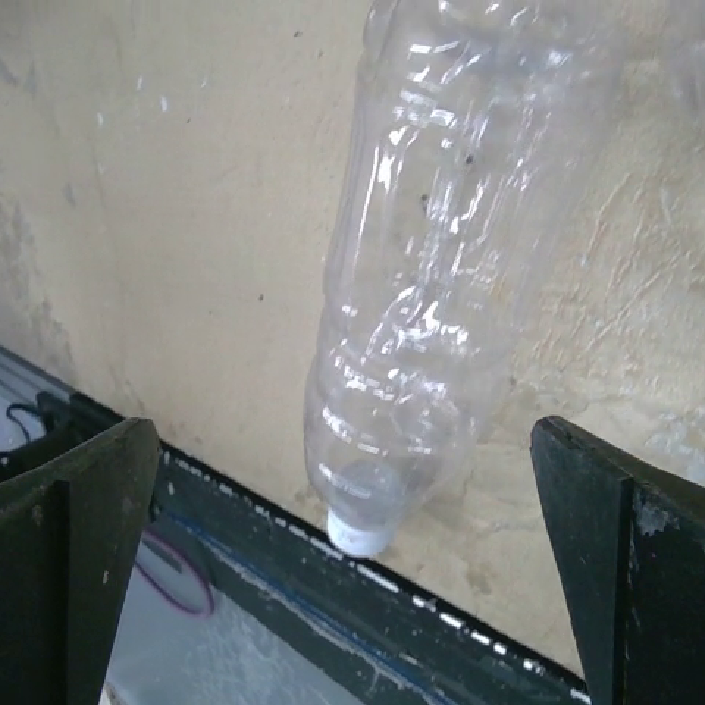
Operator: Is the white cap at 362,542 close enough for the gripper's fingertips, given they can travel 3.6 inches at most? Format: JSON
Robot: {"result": false}
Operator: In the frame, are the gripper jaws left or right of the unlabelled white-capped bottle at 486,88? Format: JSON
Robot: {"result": "left"}
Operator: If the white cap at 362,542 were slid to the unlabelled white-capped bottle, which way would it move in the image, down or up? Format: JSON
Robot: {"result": "up"}
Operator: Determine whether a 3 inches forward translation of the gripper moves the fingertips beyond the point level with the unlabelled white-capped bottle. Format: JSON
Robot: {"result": false}
